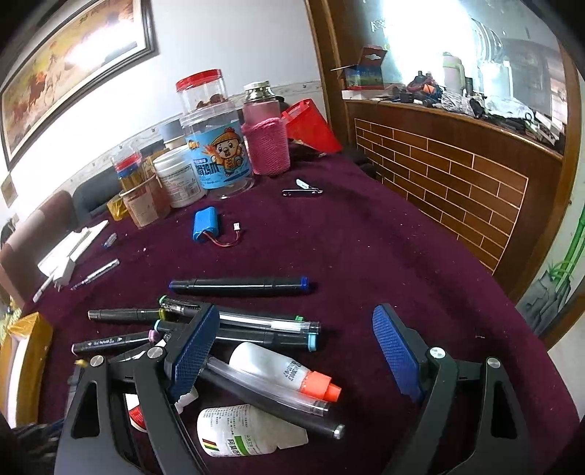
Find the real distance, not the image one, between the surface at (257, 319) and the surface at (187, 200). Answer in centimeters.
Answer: 31.9 cm.
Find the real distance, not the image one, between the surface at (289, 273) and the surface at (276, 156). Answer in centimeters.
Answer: 25.9 cm.
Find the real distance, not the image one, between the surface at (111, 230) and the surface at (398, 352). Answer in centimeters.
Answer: 57.6 cm.
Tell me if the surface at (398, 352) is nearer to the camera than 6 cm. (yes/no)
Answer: No.
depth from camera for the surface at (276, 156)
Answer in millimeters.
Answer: 386 mm.
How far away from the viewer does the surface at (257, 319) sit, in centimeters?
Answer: 15.5 cm.
